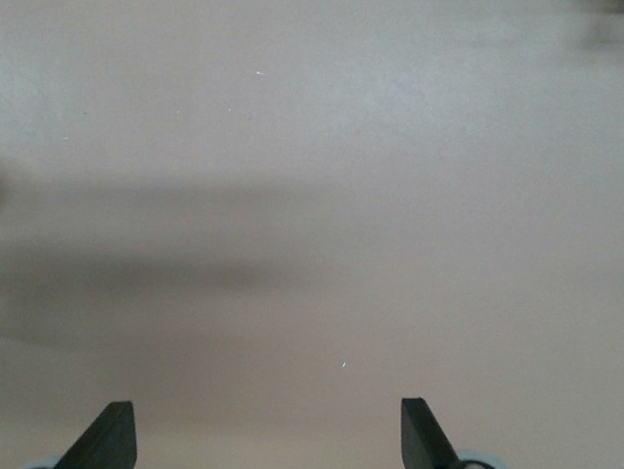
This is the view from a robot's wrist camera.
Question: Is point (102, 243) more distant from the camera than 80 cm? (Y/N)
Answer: N

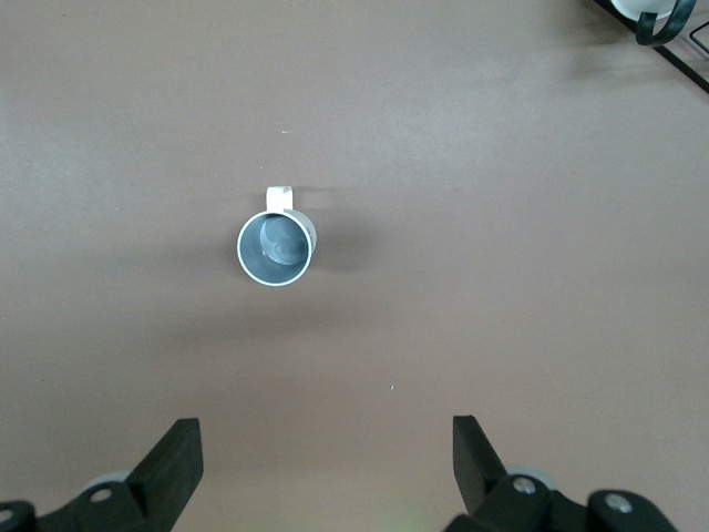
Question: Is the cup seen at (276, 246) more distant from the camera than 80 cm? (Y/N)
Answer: N

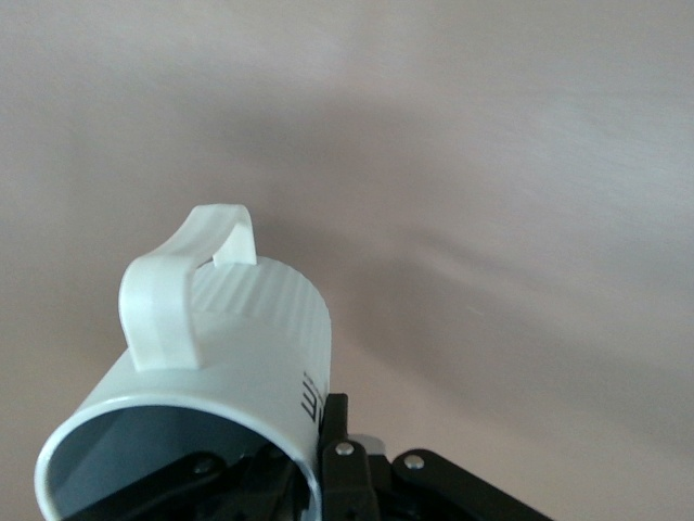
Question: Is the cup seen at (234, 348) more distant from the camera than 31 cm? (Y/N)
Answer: N

